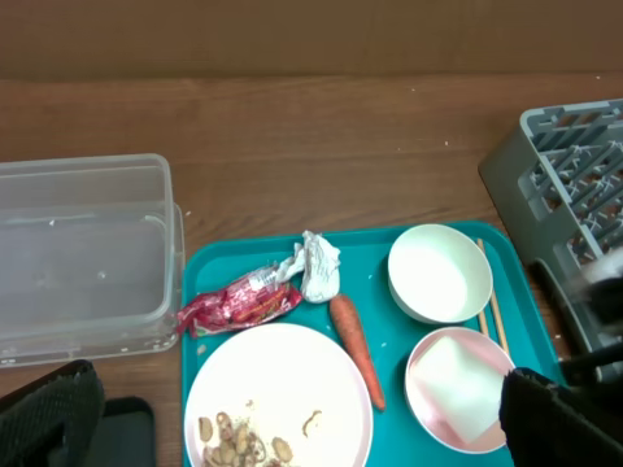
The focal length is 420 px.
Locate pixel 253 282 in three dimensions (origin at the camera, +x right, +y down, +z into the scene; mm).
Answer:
(-66, 55, 479)

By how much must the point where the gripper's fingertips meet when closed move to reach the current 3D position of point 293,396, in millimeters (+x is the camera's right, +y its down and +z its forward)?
(-15, 135, 342)

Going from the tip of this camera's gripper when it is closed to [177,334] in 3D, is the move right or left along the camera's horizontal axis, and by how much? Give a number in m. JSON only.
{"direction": "left", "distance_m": 0.142}

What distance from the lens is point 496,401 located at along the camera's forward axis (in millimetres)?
439

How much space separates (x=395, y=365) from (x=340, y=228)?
180 millimetres

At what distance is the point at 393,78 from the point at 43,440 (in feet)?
2.304

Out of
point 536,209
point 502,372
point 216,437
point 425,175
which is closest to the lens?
point 216,437

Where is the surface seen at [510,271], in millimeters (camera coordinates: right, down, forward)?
(250, 48, 533)

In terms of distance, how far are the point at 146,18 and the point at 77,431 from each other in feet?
1.988

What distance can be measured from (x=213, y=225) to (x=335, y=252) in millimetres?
170

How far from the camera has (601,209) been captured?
56.4 centimetres

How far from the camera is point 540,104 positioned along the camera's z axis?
69.1 cm

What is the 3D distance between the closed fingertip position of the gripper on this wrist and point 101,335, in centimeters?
36.6

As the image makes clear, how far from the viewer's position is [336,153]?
60.4cm

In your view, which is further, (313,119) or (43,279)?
(313,119)

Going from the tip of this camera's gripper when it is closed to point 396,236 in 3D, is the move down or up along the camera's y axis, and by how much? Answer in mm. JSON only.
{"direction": "up", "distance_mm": 30}

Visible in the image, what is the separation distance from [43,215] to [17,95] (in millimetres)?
231

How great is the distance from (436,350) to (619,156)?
40.1 centimetres

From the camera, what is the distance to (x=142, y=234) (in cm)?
51.4

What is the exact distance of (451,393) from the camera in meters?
0.445

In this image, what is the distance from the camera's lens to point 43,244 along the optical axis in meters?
0.495

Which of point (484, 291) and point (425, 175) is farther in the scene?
point (425, 175)

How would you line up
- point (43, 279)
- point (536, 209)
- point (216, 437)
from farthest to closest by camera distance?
point (536, 209), point (43, 279), point (216, 437)

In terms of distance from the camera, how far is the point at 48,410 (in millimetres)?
75

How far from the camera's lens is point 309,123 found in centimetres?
62.6

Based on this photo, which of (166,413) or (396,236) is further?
(396,236)

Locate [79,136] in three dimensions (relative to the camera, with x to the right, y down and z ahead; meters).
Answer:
(-0.323, -0.135, 0.579)
